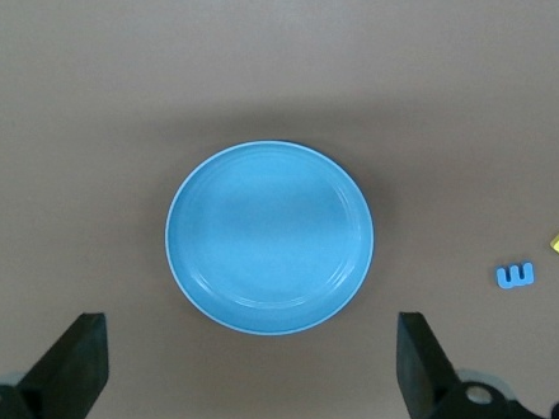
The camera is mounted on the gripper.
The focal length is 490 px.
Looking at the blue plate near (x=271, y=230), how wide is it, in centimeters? 20 cm
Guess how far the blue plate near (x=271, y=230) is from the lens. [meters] 0.48 m
